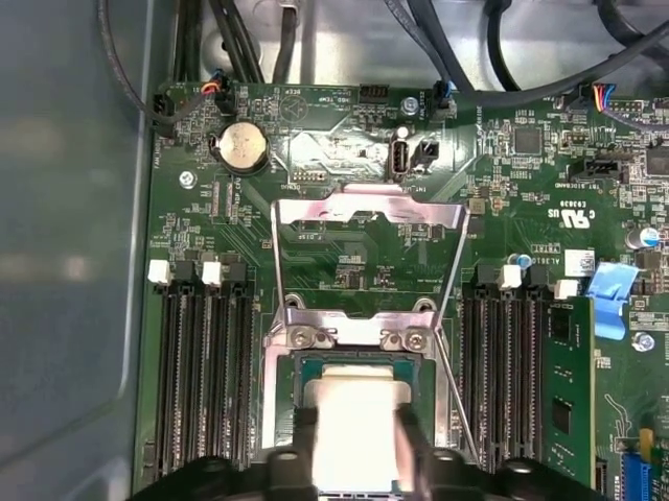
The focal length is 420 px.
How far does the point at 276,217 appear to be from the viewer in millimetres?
130

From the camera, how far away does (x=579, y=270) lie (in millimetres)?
175

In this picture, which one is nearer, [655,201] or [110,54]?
[110,54]

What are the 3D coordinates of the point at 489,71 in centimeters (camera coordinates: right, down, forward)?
(7.4, -8.7, 19.5)

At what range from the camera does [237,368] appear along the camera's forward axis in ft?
0.557

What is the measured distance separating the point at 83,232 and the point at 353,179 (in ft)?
0.340

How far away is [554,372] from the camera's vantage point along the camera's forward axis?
0.524 feet

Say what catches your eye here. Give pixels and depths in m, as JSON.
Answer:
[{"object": "cpu cover", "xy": [298, 212], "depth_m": 0.130}]

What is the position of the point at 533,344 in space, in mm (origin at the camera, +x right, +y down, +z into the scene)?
(82, 37, 168)

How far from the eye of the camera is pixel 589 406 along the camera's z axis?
5.52 inches

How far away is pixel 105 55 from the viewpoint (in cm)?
14.4

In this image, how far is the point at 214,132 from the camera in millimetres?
179

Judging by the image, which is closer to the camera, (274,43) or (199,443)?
(199,443)

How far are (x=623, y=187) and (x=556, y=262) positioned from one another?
0.148ft

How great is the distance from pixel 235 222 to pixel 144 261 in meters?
0.042

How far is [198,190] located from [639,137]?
0.635 feet

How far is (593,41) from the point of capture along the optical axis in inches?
7.75

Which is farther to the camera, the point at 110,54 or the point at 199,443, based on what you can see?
the point at 199,443
